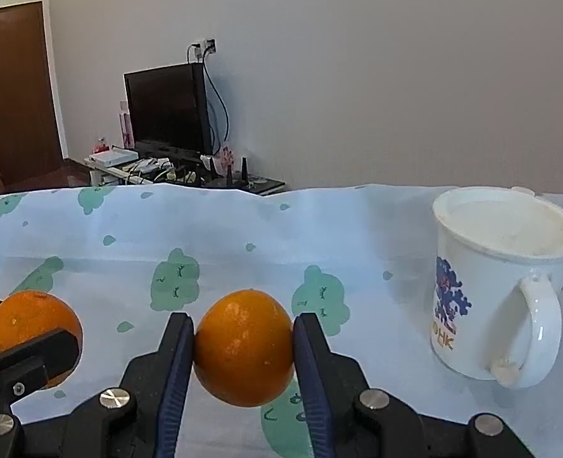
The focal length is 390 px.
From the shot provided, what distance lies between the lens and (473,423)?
2.68 inches

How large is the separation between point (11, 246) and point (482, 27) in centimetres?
119.2

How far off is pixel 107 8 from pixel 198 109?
4.919ft

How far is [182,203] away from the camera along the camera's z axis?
1.166 ft

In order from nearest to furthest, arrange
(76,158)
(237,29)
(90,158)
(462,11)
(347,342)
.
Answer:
(347,342) → (462,11) → (237,29) → (90,158) → (76,158)

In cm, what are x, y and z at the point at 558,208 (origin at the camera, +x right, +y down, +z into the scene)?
(18.4, -1.2, 21.0)

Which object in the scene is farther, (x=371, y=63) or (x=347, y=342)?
(x=371, y=63)

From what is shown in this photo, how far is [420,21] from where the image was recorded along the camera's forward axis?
102.3 cm

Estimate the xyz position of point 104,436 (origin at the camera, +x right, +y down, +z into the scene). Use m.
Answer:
(-0.033, 0.040, 0.061)

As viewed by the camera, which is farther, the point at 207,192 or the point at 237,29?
the point at 237,29

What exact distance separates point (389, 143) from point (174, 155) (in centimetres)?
111.7

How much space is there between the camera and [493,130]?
3.249 feet

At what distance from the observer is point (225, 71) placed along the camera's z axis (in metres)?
1.697

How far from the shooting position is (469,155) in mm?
1070

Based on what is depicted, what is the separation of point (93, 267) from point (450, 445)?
0.341 m

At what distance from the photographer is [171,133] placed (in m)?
1.907

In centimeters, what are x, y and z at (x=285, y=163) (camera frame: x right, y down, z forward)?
(2.0, -27.1, 161.5)

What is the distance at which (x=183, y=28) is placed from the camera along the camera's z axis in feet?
5.912

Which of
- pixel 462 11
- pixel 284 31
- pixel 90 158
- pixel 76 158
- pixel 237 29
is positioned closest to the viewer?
pixel 462 11

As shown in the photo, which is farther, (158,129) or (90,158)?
(90,158)

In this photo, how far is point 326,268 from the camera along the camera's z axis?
0.312 meters

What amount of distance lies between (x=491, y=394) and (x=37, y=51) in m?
4.711

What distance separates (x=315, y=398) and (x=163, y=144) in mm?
2075
